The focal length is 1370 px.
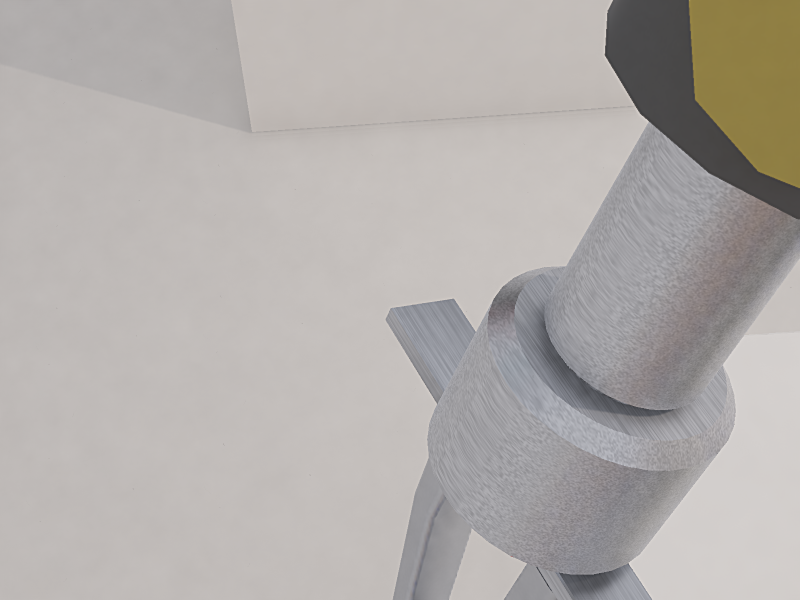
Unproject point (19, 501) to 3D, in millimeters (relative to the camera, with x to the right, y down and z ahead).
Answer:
(-459, 243, 1656)

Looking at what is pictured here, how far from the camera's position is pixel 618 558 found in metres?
0.34

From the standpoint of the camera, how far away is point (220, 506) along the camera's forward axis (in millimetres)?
1651

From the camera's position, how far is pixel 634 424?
1.021ft

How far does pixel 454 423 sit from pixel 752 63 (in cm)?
14.3

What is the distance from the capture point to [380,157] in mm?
1920

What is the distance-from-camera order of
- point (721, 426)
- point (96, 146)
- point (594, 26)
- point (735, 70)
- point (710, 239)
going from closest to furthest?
point (735, 70), point (710, 239), point (721, 426), point (594, 26), point (96, 146)

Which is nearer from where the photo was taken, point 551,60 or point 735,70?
point 735,70

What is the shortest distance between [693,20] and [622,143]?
68.86 inches

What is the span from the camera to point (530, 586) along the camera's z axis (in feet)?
1.16

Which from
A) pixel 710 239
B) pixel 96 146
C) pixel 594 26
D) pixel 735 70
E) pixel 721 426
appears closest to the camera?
pixel 735 70

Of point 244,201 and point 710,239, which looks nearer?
point 710,239

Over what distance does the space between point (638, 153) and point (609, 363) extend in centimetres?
4.8

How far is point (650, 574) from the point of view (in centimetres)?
71.3

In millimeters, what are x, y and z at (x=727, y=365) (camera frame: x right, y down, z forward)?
(185, 37, 777)

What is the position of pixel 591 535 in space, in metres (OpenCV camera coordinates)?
(0.045, 0.056, 0.326)

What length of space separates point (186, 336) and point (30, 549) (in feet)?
1.09

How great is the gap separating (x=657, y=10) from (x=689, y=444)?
0.354ft

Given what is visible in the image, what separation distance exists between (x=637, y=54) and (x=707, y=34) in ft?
0.15

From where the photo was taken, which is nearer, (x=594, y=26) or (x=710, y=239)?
(x=710, y=239)

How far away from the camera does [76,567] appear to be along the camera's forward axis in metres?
1.61

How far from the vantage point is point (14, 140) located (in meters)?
1.94

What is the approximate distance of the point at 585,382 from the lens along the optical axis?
1.030 feet
